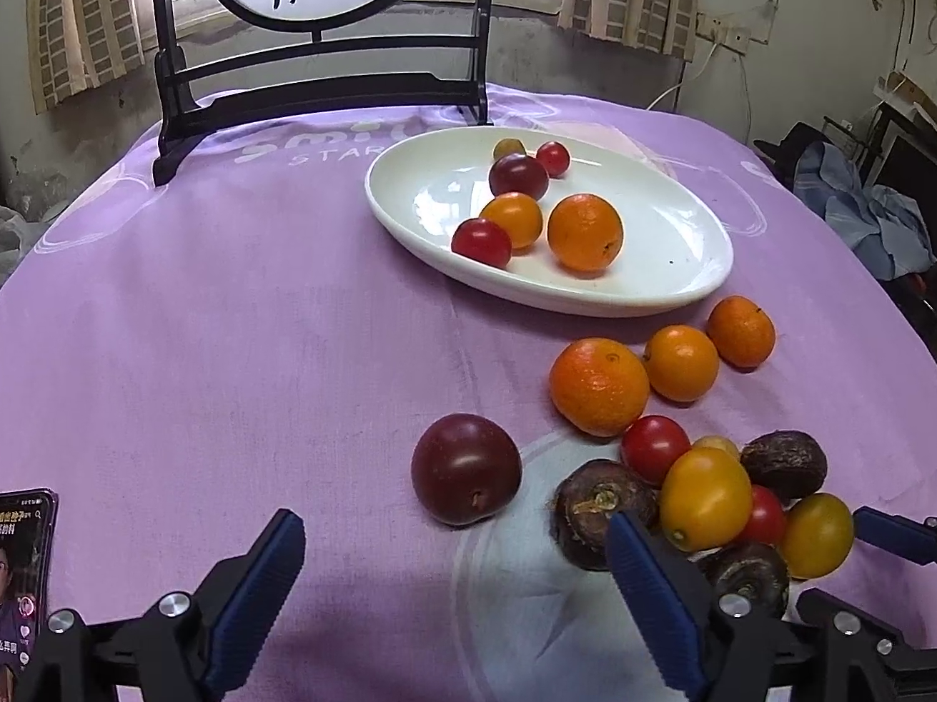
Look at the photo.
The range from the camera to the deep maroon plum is 14cm.
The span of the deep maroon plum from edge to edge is 4cm.
